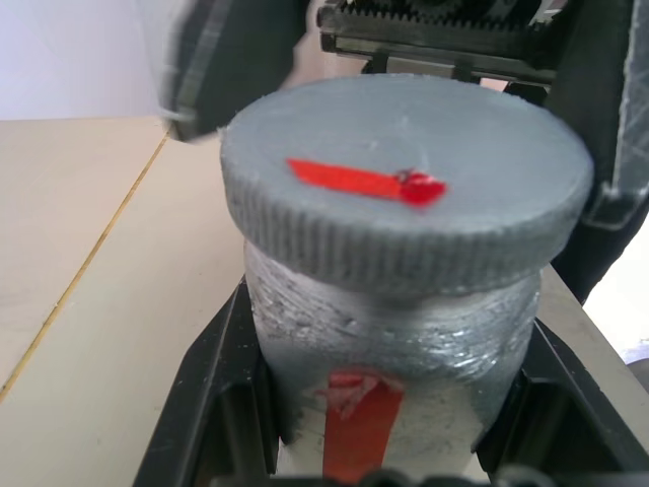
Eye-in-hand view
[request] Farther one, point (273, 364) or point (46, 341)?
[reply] Point (46, 341) is further away.
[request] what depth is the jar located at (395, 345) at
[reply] Roughly 2.0 inches from the viewpoint.
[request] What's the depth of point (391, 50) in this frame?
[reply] Maybe 3.9 inches.
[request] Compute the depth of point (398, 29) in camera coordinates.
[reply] About 3.7 inches from the camera.
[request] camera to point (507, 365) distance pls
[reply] Looks like 2.3 inches.
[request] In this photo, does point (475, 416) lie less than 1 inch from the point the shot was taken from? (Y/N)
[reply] N
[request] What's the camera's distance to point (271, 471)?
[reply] Estimated at 2.7 inches.
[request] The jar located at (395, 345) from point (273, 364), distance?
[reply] It's about 0.8 inches.
